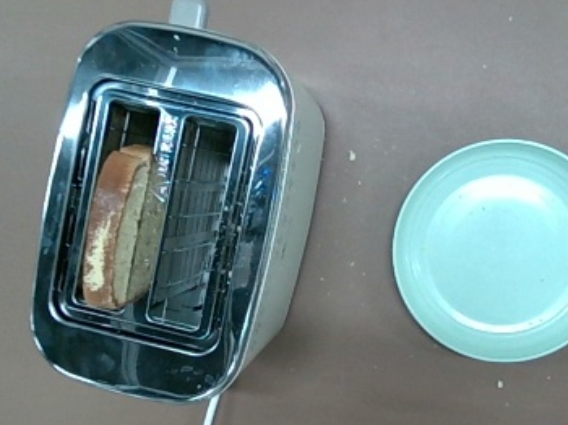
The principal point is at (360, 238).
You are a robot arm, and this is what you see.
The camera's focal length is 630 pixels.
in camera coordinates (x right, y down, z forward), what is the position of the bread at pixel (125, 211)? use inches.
(-5.5, -0.6, 14.8)
